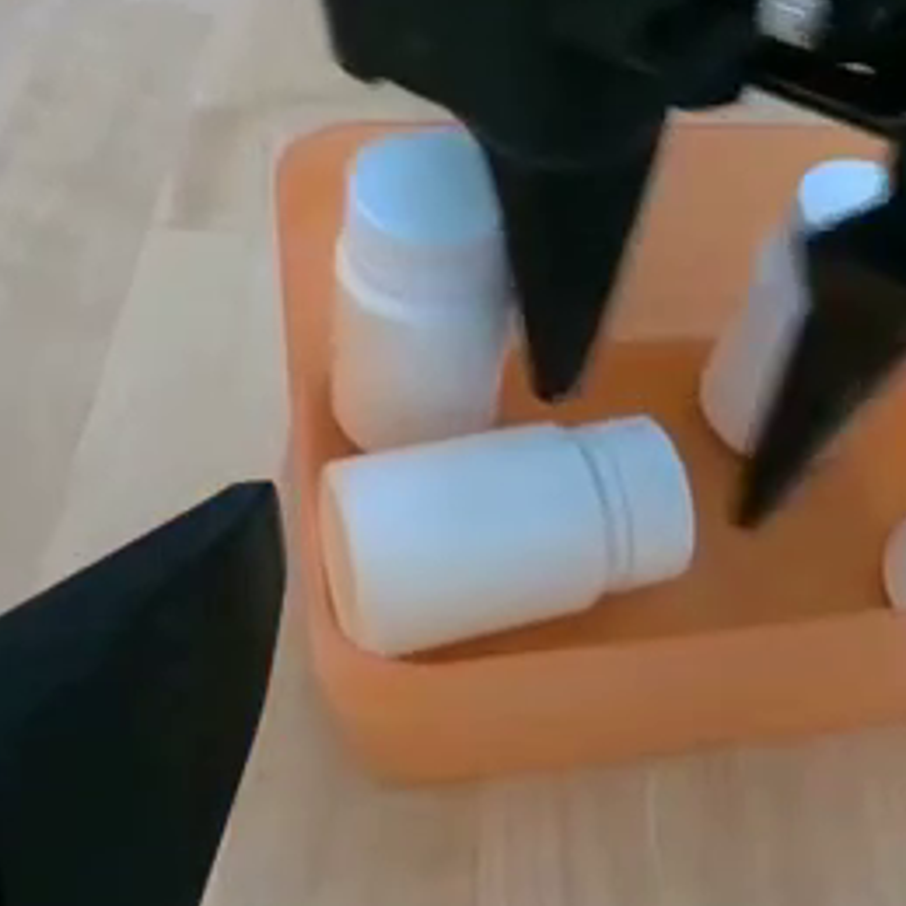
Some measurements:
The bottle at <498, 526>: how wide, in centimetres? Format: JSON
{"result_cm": 3.7}
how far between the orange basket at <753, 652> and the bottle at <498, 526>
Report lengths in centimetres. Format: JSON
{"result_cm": 5.3}
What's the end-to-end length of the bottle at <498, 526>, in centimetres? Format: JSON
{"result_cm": 7.3}
